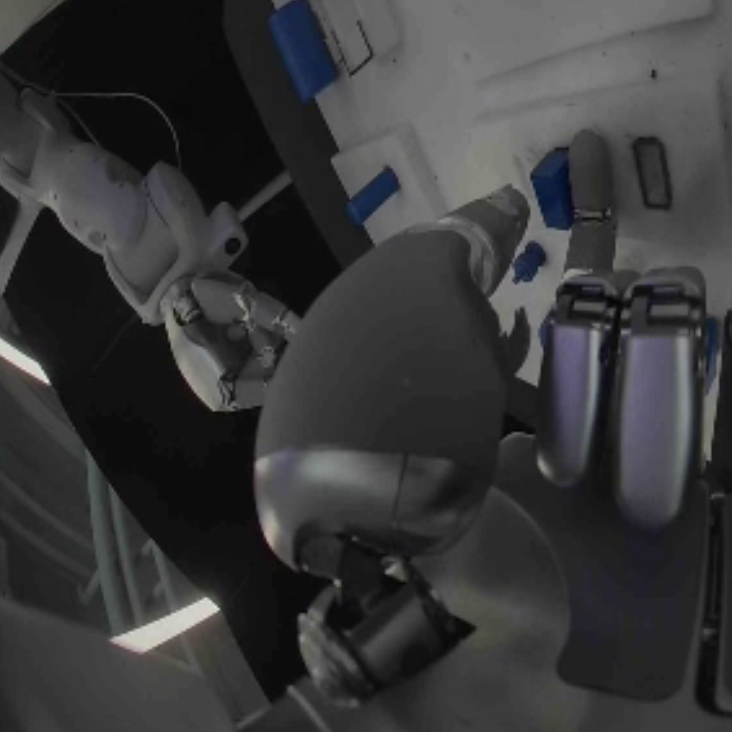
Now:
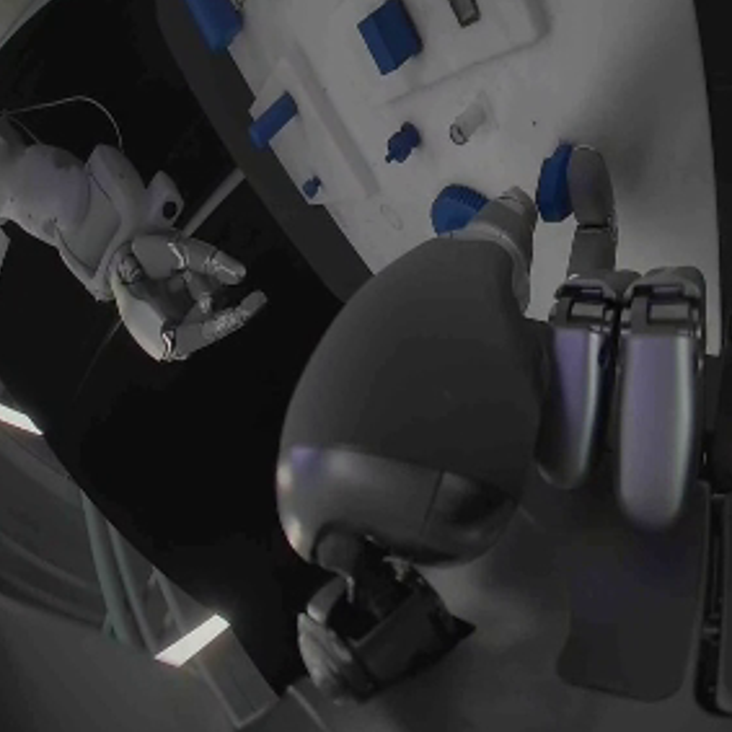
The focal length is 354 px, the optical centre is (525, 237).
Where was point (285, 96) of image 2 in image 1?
[387, 172]
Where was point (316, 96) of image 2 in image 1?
[426, 182]
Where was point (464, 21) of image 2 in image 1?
[651, 205]
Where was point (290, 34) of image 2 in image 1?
[402, 112]
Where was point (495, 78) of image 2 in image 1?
[658, 249]
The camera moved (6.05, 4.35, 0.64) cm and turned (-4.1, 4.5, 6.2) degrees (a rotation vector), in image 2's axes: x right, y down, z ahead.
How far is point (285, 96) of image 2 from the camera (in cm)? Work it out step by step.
Same point in image 1: (387, 172)
Lens distortion: too large to triangulate
Depth by eye: about 22.5 cm
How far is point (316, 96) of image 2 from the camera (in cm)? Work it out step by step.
Same point in image 1: (426, 182)
Lens distortion: too large to triangulate
Depth by eye: about 22.2 cm
